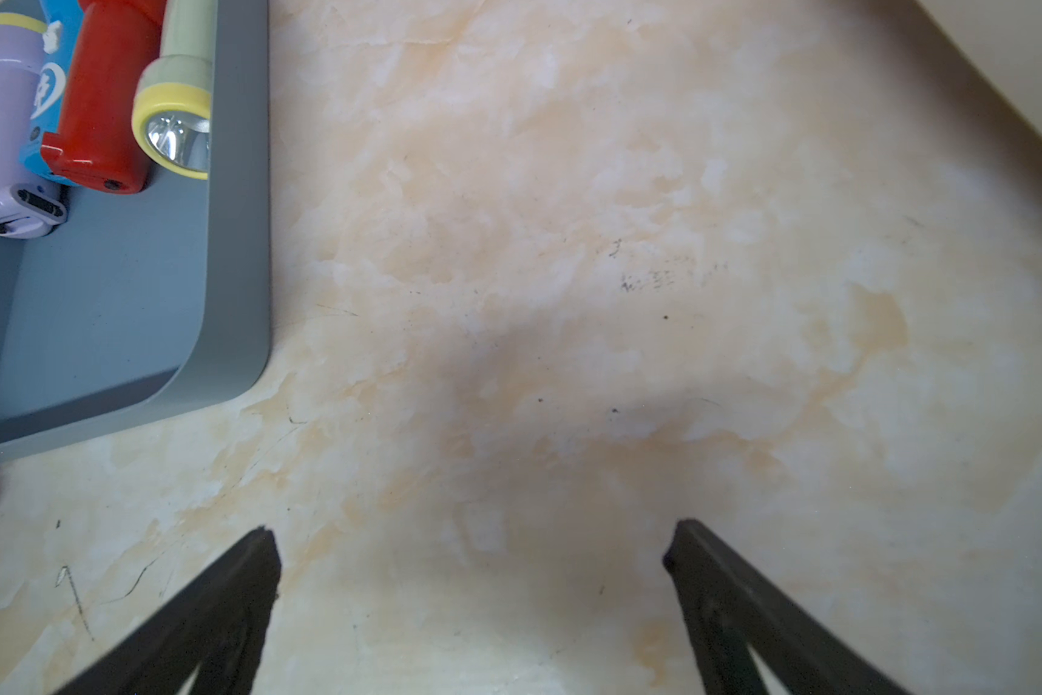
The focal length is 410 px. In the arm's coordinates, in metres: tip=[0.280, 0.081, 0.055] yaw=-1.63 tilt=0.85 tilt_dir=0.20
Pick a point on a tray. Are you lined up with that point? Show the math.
Tray: pixel (235, 219)
Going straight down, the gripper lands at: (518, 532)
Gap right in the picture ≈ -0.111 m
Gap up in the picture ≈ 0.111 m
Picture right, in the arm's axes = (cos(yaw), sin(yaw)) = (cos(-1.63), sin(-1.63)) = (-0.059, -0.998)
Picture up, in the arm's axes = (-sin(yaw), cos(yaw)) = (0.998, -0.059)
Move = gap right × picture right + gap up × picture up = -0.111 × (-0.059, -0.998) + 0.111 × (0.998, -0.059) = (0.117, 0.104) m
New position = tip + move = (0.280, 0.081) + (0.117, 0.104) = (0.397, 0.185) m
Length of the move = √(0.117² + 0.104²) = 0.157 m
Lined up (within 0.02 m)? 0.157 ≥ 0.02, so no
